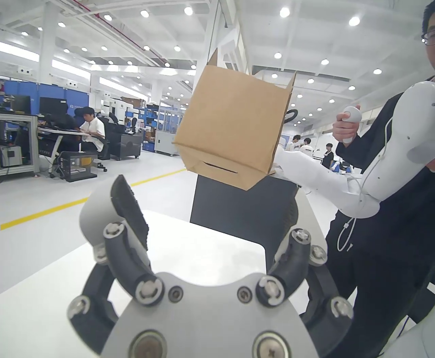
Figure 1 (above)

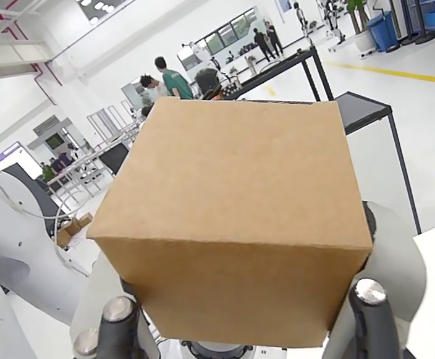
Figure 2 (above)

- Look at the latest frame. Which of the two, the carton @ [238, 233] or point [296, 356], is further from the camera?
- point [296, 356]
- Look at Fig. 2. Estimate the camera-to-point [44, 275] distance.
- roughly 44.5 cm
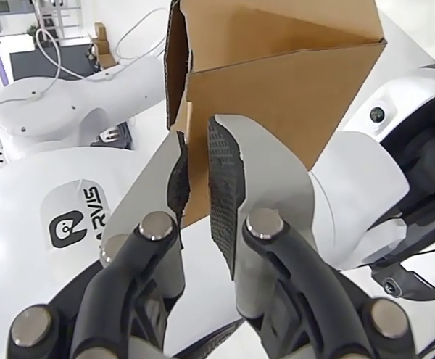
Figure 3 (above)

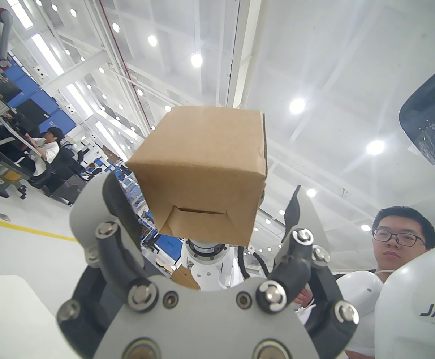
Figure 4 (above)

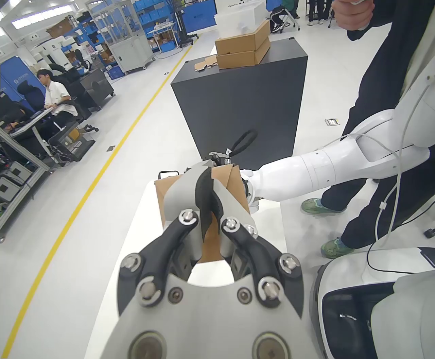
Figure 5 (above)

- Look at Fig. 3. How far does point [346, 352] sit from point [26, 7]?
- roughly 681.3 cm
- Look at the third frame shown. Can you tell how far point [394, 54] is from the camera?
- roughly 124.4 cm
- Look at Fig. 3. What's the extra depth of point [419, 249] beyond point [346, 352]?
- roughly 94.7 cm
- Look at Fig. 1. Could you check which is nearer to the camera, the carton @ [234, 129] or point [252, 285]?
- point [252, 285]
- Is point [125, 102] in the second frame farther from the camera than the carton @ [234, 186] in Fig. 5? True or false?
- true
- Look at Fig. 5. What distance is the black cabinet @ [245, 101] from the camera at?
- roughly 96.7 cm
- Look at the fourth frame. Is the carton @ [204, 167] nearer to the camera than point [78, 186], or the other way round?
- the carton @ [204, 167]
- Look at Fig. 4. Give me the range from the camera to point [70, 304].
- roughly 5.8 cm
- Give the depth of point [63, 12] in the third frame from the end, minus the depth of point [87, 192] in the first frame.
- 266.4 cm
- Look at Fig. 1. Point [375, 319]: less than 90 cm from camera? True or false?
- true
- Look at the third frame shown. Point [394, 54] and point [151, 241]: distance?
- roughly 143.0 cm
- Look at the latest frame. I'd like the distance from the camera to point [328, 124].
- roughly 167.6 cm
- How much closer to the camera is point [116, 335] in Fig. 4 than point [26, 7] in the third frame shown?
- 538.1 cm
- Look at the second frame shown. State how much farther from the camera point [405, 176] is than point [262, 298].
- roughly 87.6 cm
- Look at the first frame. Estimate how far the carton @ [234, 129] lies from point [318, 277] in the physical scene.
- roughly 10.0 cm
